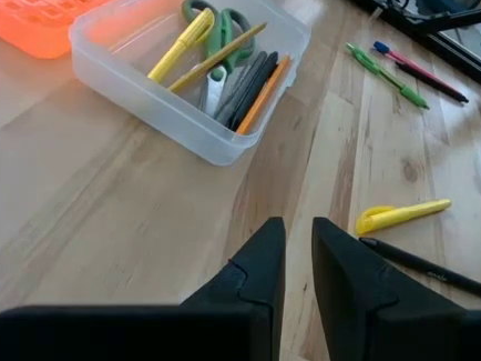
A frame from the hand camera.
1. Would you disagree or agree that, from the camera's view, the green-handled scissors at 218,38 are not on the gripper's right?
agree
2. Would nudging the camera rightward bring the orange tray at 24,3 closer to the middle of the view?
no
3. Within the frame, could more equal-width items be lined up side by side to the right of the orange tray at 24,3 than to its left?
yes
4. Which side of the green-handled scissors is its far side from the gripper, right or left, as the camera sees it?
left
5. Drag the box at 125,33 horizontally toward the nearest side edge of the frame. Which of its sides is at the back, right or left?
right
